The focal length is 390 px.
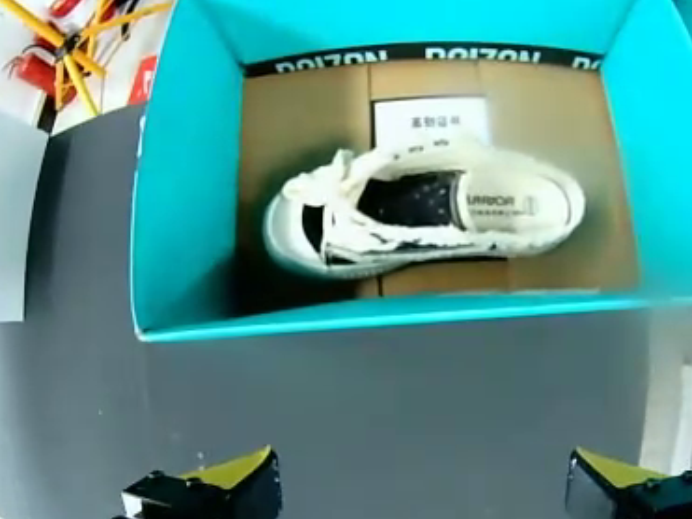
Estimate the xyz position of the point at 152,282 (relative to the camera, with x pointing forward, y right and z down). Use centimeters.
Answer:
(24.0, -13.0, 1.1)

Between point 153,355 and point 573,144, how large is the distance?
1.586ft

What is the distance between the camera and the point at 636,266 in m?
0.30

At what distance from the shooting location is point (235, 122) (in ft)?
1.26

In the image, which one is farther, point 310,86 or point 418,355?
point 310,86

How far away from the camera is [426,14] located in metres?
0.31

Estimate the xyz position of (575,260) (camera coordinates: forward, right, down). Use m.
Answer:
(0.314, 0.205, -0.005)

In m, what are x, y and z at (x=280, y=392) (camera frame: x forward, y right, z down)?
(0.354, -0.065, 0.122)

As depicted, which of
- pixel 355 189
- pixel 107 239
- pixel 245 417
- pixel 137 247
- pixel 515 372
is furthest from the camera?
pixel 107 239

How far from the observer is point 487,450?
0.31 meters

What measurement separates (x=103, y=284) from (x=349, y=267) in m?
0.32

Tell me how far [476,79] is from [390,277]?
0.720 feet

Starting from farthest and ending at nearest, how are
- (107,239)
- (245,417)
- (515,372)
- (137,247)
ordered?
(107,239)
(245,417)
(515,372)
(137,247)

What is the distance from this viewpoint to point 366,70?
0.38 metres

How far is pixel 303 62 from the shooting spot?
379 mm

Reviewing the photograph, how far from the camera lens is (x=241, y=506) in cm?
7.8

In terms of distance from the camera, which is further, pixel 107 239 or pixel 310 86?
pixel 107 239

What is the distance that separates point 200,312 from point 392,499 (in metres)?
0.24

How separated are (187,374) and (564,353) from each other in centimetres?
37.2

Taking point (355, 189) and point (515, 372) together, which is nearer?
point (355, 189)

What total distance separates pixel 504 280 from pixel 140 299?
0.947 ft

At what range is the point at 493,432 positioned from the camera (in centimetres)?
31.1

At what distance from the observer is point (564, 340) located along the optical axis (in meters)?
0.31
